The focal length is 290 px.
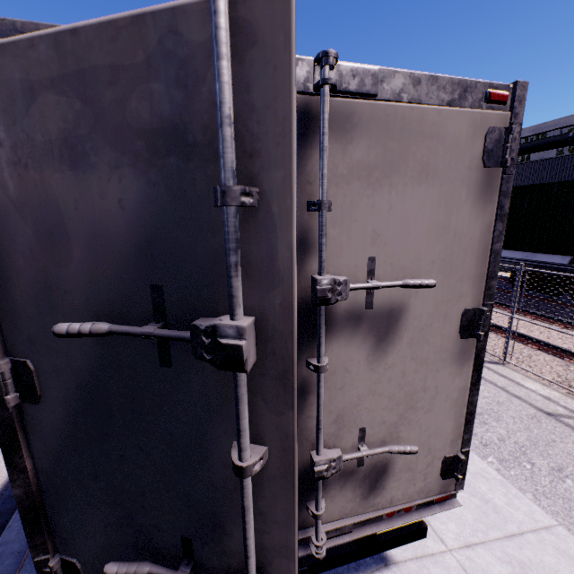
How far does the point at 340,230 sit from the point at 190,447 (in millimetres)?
1198

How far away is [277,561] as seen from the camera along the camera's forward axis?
1.12 meters

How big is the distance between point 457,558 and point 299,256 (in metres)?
3.21

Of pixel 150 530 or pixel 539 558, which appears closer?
pixel 150 530

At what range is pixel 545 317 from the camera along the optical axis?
326 inches

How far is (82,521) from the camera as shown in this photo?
1.37 m

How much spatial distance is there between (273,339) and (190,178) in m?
0.55

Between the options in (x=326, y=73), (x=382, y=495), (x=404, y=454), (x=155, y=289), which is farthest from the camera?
(x=382, y=495)

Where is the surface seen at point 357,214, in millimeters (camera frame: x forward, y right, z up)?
(1518, 372, 382)

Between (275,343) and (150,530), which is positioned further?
(150,530)

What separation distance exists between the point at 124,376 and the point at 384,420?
157cm

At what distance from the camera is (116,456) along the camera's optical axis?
1.21 meters

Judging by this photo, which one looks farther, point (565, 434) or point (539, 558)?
point (565, 434)

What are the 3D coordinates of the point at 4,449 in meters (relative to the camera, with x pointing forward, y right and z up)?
(1.29, -1.27, -0.73)

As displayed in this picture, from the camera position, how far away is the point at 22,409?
1290mm

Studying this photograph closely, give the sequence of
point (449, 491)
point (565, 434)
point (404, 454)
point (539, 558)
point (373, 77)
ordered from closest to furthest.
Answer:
point (373, 77)
point (404, 454)
point (449, 491)
point (539, 558)
point (565, 434)

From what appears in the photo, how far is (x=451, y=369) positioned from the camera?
190 centimetres

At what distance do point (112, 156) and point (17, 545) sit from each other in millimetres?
3952

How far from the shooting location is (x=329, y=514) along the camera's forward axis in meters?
1.94

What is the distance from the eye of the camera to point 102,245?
983mm

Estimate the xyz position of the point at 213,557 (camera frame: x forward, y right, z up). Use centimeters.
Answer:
(121, -31, -114)

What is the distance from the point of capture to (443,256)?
1693 millimetres

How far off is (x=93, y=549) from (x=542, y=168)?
25562 millimetres
